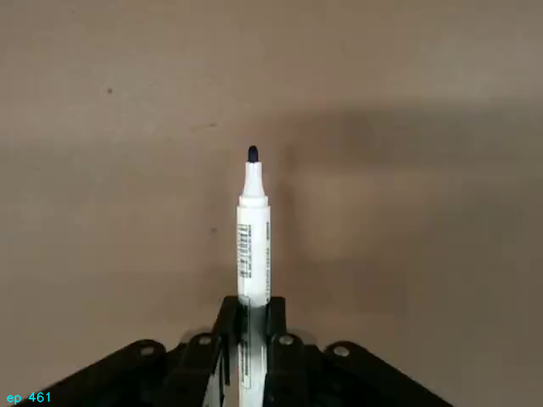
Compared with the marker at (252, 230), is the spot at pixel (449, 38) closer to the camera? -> no
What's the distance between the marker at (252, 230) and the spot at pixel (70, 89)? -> 12.6 cm
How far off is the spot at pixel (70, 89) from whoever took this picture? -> 17.1 cm
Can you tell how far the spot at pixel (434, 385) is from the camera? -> 20.5 cm
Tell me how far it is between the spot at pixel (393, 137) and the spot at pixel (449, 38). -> 5.3 cm
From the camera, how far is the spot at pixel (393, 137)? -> 17.0 cm
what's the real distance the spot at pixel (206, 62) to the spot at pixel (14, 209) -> 13.9 cm
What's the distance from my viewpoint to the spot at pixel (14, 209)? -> 18.8 cm
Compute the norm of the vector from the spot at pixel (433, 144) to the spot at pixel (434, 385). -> 15.0 cm
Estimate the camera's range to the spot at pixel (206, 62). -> 16.6 cm
